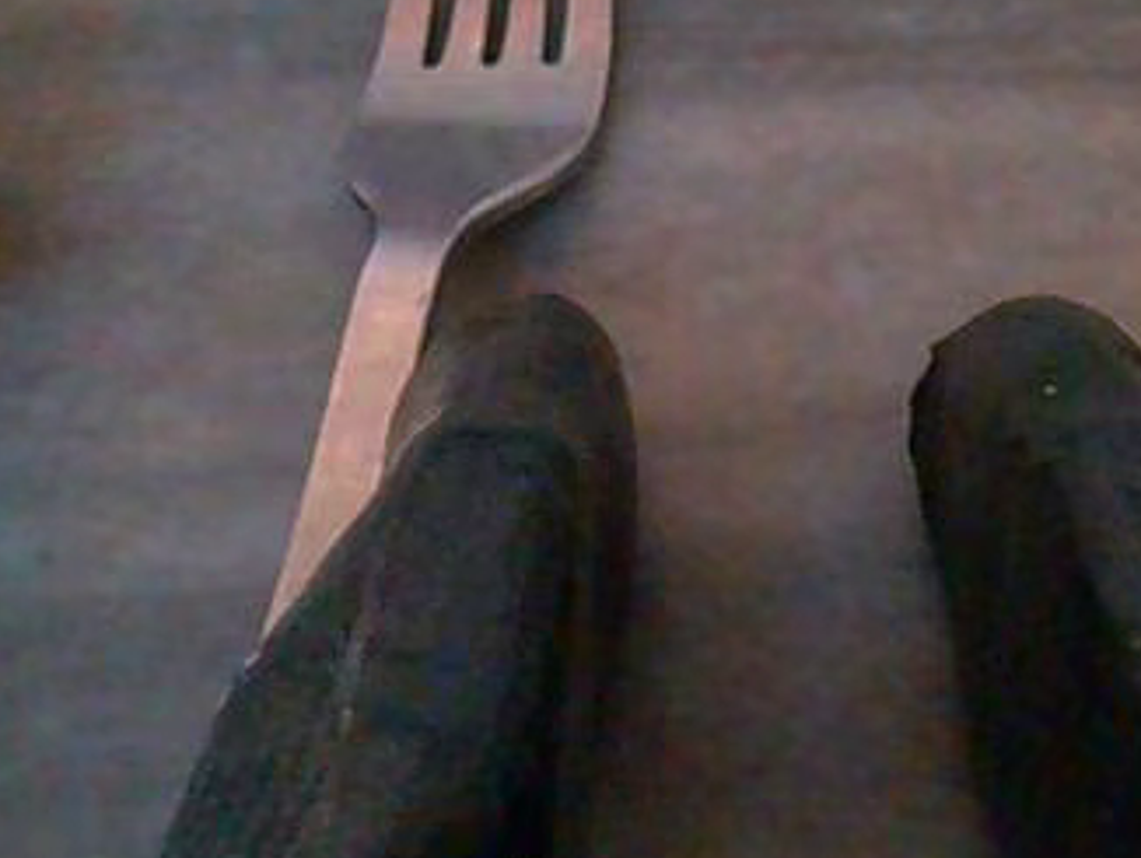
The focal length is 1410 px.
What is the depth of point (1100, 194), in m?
0.120
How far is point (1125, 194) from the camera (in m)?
0.119
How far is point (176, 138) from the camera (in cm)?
13.3
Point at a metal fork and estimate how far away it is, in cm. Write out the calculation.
Location: (481, 103)
Endpoints: (343, 153), (538, 197)
Span in pixels = √((538 - 343)² + (197 - 153)²) = 200 px
True span ≈ 1.8 cm
Distance = focal length × true span / span in pixels = 1410 × 1.8 / 200 = 12.7 cm
